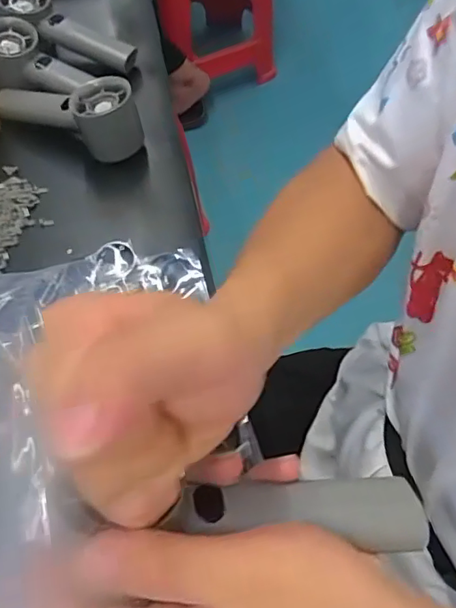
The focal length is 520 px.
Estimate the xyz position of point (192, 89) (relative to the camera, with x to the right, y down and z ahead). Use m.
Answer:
(-0.109, -0.630, 1.496)

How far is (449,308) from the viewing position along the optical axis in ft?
0.973

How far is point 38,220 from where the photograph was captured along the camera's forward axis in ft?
1.463

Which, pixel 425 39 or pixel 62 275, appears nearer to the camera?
pixel 425 39

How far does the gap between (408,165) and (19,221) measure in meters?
0.317

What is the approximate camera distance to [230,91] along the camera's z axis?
1.617 metres

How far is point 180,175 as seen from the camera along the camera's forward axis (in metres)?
0.495

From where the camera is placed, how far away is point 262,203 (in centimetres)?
192.7

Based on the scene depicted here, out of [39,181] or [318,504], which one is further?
[39,181]

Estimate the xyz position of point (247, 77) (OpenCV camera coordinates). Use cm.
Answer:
(5.4, -72.4, 164.4)

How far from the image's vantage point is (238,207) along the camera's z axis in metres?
1.870

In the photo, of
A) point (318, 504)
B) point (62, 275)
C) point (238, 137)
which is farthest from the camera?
point (238, 137)

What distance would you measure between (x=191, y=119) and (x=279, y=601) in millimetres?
1523

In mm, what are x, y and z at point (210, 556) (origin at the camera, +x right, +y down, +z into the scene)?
(-7, 90, 190)

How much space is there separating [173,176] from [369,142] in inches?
8.91

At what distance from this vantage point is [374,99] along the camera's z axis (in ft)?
1.078

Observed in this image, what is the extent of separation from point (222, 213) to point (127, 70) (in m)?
1.275

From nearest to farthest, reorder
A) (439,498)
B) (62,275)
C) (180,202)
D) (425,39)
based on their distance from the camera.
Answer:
1. (425,39)
2. (439,498)
3. (62,275)
4. (180,202)

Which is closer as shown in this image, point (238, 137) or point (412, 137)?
point (412, 137)

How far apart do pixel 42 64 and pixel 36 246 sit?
0.645 ft

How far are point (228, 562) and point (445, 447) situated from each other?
0.183 m

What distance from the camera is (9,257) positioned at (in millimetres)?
424

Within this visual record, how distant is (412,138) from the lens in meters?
0.296
